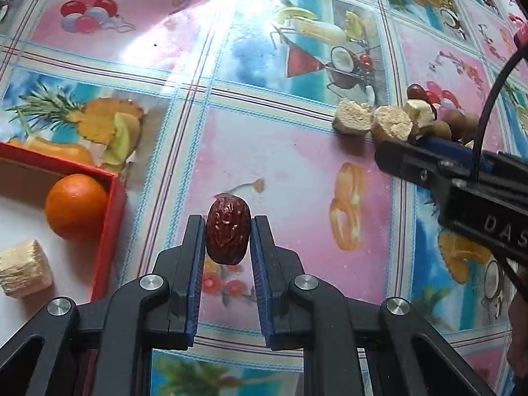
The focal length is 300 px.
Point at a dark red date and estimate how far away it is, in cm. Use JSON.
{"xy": [228, 226], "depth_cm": 11.5}
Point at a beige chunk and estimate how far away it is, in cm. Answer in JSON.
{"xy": [20, 268], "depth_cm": 11.2}
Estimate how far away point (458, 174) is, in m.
0.11
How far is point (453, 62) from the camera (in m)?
0.23
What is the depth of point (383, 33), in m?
0.23
